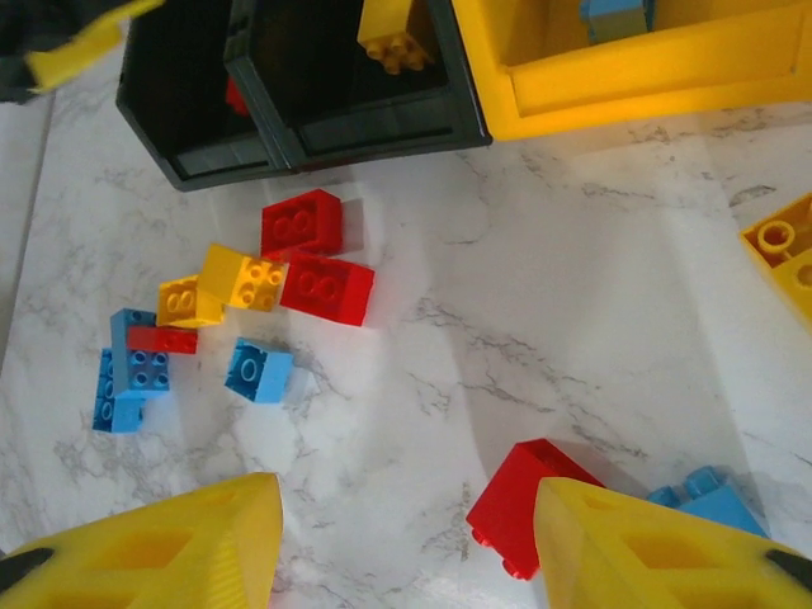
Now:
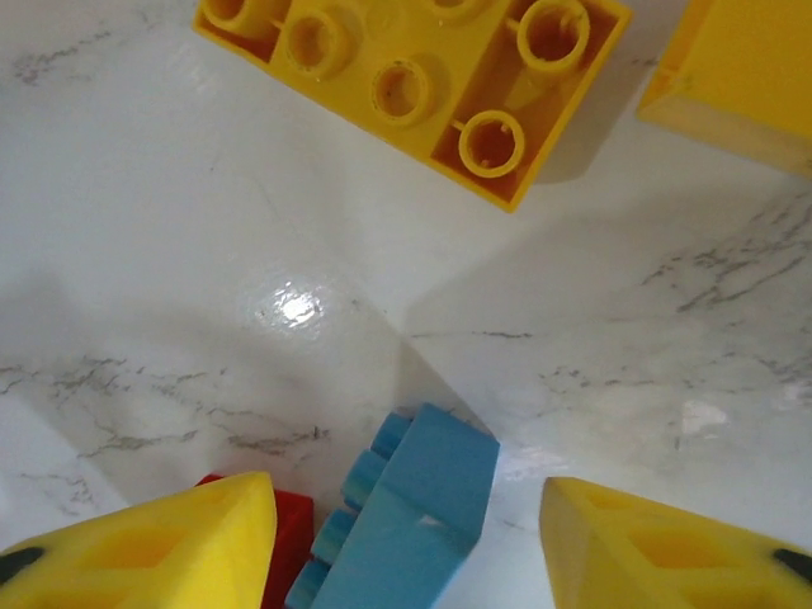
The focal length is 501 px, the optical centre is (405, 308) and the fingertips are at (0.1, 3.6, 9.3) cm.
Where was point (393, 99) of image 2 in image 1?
out of view
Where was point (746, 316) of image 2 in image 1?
out of view
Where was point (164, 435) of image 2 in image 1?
[528, 401]
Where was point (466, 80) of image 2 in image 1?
out of view
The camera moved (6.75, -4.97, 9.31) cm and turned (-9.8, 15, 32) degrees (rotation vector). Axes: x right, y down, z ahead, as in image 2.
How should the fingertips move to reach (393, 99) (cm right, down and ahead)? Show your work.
Match in image 1: out of view, so can't triangulate
Estimated depth ~ 7.8 cm
Right of the camera = (x - centre x) * depth / focal length = (393 - 405) * 7.8 / 501 = -0.2 cm
Down from the camera = (y - centre y) * depth / focal length = (99 - 308) * 7.8 / 501 = -3.3 cm
Offset = (right, down, depth) - fingertips = (-0.2, -3.3, 7.8) - (0.1, 3.6, 9.3) = (-0.3, -6.9, -1.5) cm
If I closed now, would that point be between the fingertips? no
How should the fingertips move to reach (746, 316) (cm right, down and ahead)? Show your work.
Match in image 1: out of view, so can't triangulate
Estimated depth ~ 8.9 cm
Right of the camera = (x - centre x) * depth / focal length = (746 - 405) * 8.9 / 501 = 6.1 cm
Down from the camera = (y - centre y) * depth / focal length = (316 - 308) * 8.9 / 501 = 0.1 cm
Offset = (right, down, depth) - fingertips = (6.1, 0.1, 8.9) - (0.1, 3.6, 9.3) = (6.0, -3.5, -0.4) cm
If I closed now, would that point be between the fingertips? no
